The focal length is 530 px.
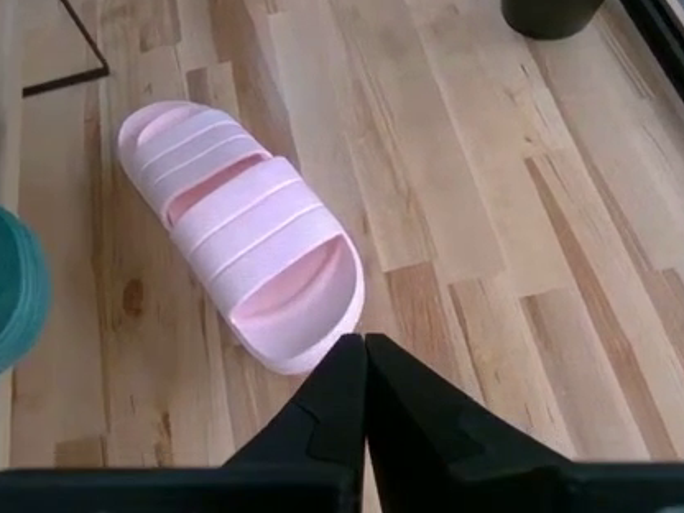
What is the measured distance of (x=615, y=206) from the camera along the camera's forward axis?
429 mm

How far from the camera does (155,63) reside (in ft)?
1.756

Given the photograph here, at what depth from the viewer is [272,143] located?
0.481 metres

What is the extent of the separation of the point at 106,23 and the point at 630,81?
522 mm

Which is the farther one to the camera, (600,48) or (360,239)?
(600,48)

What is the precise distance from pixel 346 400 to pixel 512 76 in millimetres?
478

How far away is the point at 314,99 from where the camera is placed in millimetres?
498

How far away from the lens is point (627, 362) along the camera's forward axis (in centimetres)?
37.8

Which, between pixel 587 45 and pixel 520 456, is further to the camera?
pixel 587 45

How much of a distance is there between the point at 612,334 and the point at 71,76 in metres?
0.547

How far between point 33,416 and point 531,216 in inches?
16.35

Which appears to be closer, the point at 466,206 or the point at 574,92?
the point at 466,206

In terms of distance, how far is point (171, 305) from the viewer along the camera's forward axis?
1.387ft

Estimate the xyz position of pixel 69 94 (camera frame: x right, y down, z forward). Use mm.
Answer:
(-275, -163, 528)

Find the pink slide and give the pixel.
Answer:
[242,249]

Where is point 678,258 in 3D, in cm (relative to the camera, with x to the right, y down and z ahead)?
(25.0, 0.2, 40.7)

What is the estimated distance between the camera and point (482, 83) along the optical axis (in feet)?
1.607

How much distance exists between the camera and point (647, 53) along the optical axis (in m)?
0.489
